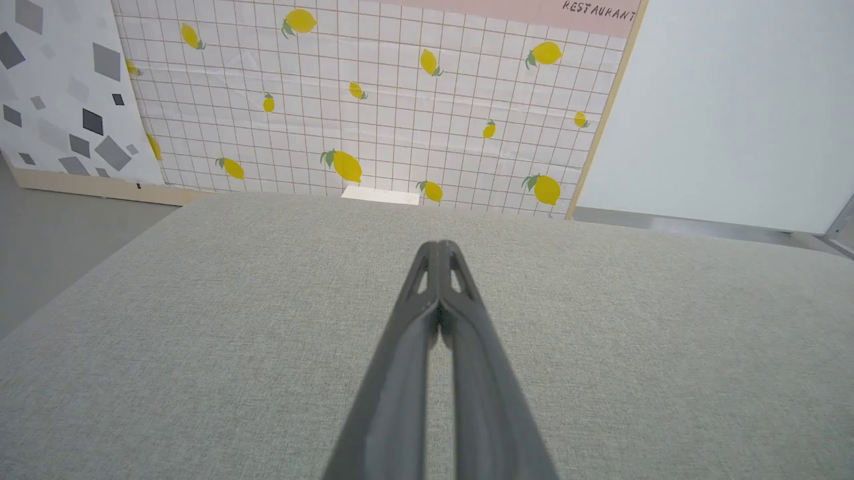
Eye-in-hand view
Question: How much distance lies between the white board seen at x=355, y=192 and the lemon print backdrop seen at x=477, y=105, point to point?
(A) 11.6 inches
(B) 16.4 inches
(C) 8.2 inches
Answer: (B) 16.4 inches

